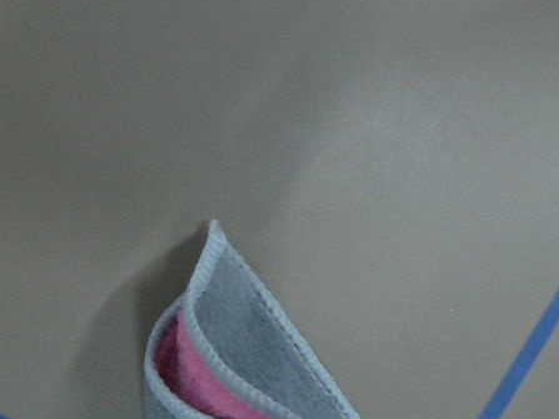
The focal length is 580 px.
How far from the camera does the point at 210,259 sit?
203mm

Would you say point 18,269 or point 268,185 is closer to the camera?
point 18,269

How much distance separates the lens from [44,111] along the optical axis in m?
0.182

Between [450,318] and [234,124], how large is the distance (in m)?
0.121

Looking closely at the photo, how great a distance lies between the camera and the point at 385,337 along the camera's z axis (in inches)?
9.14

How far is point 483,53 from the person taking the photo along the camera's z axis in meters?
0.238

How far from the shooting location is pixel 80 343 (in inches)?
7.55

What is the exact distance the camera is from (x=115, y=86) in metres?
0.189

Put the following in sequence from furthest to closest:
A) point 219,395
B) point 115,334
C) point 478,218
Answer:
point 478,218
point 115,334
point 219,395

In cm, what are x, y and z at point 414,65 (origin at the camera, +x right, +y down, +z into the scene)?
(5.3, -5.7, 22.7)

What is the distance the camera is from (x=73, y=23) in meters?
0.183

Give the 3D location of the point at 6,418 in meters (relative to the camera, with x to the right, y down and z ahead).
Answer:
(-0.086, 0.066, 0.186)

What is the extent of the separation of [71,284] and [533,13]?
214 millimetres

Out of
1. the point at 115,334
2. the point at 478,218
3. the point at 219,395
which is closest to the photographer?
the point at 219,395

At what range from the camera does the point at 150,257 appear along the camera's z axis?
19.7 centimetres

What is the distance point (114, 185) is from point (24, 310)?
0.158 ft

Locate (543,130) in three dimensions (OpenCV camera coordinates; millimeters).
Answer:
(115, -34, 252)

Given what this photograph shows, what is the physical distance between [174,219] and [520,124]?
0.502ft

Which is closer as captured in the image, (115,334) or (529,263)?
(115,334)

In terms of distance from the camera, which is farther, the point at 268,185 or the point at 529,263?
the point at 529,263

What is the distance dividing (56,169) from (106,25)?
49mm

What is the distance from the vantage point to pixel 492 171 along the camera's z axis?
244 millimetres

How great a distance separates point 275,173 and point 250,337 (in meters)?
0.059
